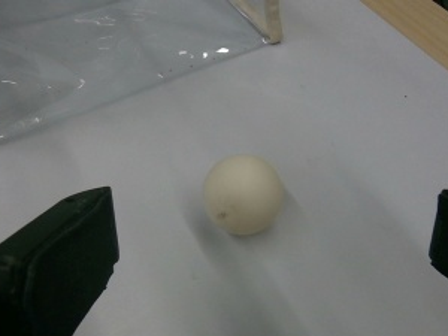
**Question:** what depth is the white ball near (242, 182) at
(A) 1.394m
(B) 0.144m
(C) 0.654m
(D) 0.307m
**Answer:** B

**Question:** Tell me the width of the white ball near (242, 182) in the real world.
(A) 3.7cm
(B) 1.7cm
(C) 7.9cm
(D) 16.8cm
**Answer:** A

